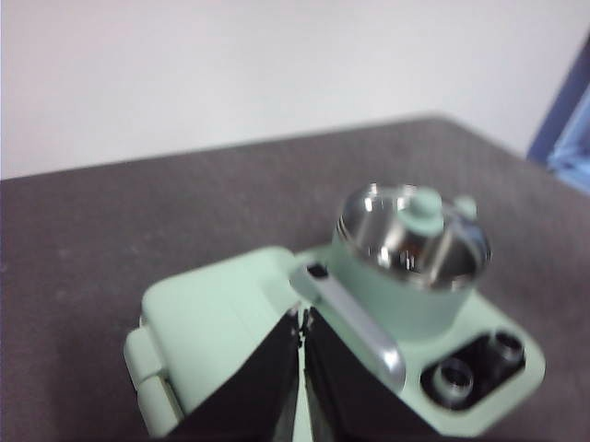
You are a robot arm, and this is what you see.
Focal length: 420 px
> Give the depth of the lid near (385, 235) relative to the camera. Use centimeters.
roughly 48.6cm
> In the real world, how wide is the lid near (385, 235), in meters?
roughly 0.156m
